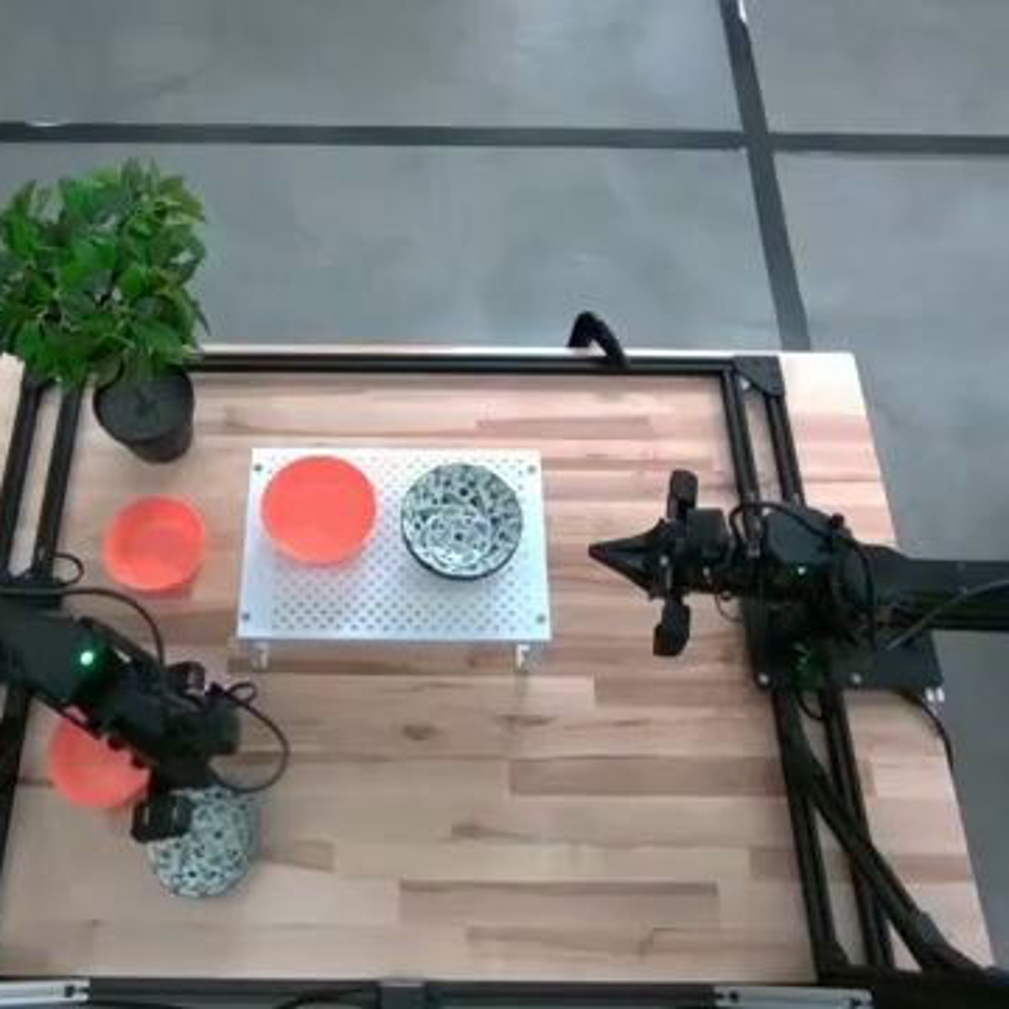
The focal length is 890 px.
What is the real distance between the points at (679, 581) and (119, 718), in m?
0.55
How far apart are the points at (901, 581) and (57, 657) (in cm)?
76.5
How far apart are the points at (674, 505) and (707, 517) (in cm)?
9.6
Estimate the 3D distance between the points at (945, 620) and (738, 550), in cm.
21.6
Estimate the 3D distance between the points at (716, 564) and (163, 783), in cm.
55.6
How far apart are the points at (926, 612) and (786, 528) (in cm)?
21.1
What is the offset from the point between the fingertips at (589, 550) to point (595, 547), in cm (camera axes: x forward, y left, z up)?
-0.6, -0.4, 0.3
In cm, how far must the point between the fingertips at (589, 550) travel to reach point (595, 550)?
0.9
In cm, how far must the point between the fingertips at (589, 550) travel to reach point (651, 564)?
6.7
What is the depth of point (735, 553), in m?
0.87
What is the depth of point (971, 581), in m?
0.82
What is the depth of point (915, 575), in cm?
84.2
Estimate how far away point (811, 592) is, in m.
0.92
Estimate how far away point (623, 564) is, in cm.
90.9
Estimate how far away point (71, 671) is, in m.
0.73
